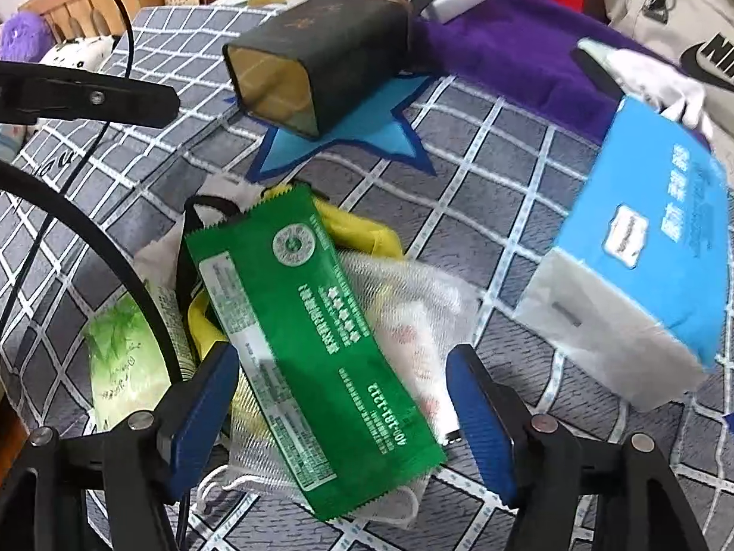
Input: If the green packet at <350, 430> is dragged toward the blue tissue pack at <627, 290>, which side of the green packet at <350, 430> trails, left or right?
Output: left
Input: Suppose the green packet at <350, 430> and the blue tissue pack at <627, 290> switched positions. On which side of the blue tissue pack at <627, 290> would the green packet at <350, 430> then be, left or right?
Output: right
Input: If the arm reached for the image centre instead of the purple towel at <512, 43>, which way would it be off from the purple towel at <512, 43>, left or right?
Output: left
